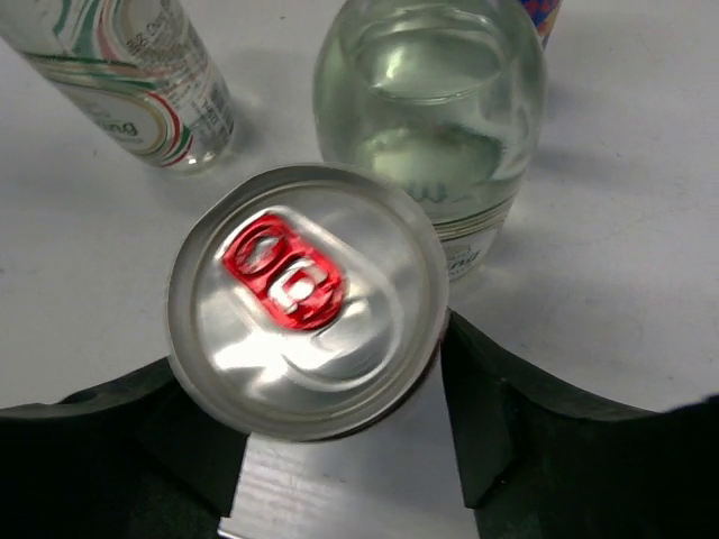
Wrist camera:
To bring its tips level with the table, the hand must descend 6 cm.
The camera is 21 cm above the table.
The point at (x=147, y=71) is 8 cm above the table.
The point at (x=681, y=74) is 0 cm above the table.
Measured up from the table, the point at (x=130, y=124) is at 5 cm.
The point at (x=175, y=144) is 3 cm above the table.
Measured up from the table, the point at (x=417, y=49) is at 13 cm.
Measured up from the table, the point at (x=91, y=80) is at 8 cm.
